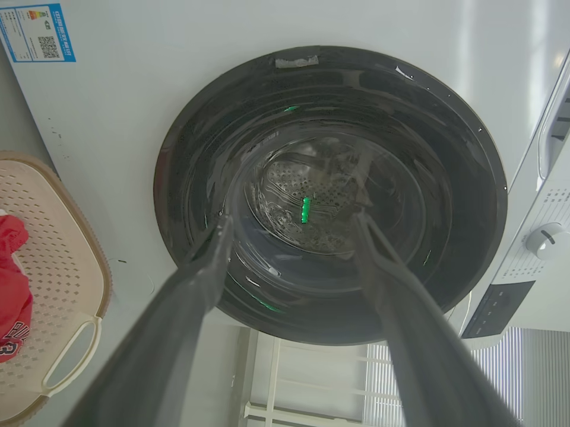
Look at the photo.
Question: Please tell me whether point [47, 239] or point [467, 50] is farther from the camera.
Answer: point [47, 239]

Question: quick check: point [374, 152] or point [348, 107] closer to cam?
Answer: point [348, 107]

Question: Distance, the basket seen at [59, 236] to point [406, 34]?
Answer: 53.3 cm

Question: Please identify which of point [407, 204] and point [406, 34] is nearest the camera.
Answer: point [406, 34]

